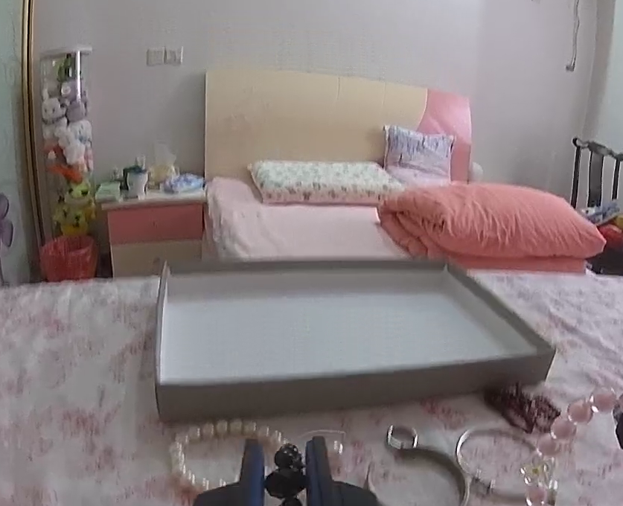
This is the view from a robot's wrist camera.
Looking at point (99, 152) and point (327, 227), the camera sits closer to point (327, 227).
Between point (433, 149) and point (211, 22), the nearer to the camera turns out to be point (211, 22).
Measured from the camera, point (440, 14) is 2.34 m away.
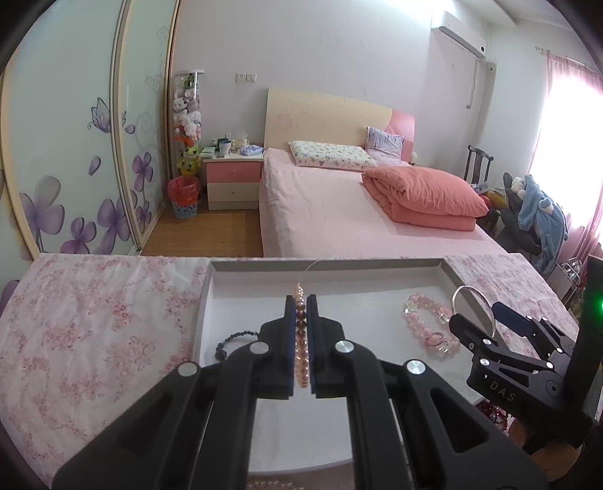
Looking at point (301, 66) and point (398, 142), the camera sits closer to point (301, 66).
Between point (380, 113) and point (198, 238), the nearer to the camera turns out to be point (198, 238).
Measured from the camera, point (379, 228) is 1.06 m away.
